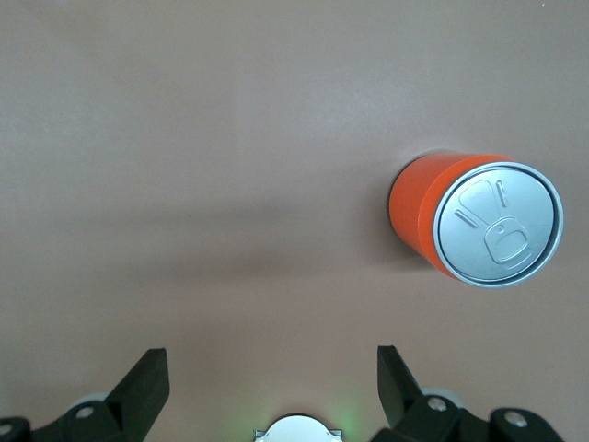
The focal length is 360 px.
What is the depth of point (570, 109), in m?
0.607
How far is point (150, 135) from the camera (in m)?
0.630
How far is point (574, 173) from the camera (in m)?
0.629
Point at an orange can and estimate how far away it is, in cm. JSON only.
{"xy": [481, 215], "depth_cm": 44.2}
